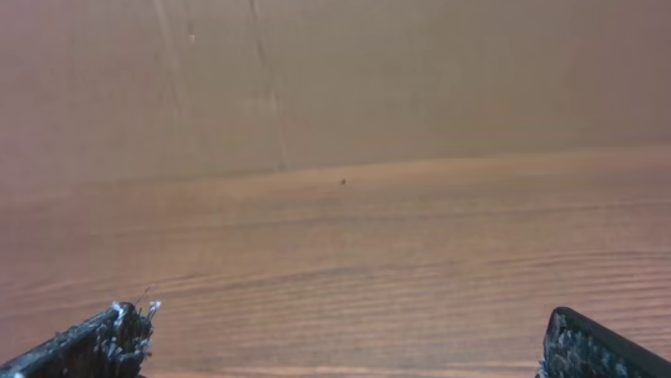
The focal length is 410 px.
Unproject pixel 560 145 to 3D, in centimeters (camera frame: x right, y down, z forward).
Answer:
(34.1, -6.6, 59.6)

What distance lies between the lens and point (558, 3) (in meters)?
0.512

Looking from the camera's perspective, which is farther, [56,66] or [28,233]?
[56,66]

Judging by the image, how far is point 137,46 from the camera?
0.602 metres

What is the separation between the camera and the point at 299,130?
0.633 meters

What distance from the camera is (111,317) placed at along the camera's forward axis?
0.277 feet

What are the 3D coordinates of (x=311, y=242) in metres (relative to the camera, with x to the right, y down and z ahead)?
(-0.027, 0.061, 0.466)

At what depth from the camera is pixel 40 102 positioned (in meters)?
0.661

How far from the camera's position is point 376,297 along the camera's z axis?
1.218 feet

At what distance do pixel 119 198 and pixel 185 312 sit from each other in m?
0.346

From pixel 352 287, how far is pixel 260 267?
0.108 metres

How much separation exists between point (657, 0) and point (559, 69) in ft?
0.454

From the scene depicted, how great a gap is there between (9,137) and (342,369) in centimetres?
71.5

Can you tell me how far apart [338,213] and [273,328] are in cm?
19.0

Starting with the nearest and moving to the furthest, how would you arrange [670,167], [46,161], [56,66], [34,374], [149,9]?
[34,374] < [670,167] < [149,9] < [56,66] < [46,161]

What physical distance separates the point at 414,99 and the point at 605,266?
0.333 m

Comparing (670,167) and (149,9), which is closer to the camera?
(670,167)

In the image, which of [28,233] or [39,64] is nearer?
[28,233]

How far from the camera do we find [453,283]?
37.1 centimetres

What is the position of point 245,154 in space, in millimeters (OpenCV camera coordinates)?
(-146, -57, 661)

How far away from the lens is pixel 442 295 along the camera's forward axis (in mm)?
360

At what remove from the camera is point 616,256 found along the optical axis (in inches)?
14.60

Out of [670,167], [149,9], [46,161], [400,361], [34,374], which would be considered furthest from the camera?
[46,161]
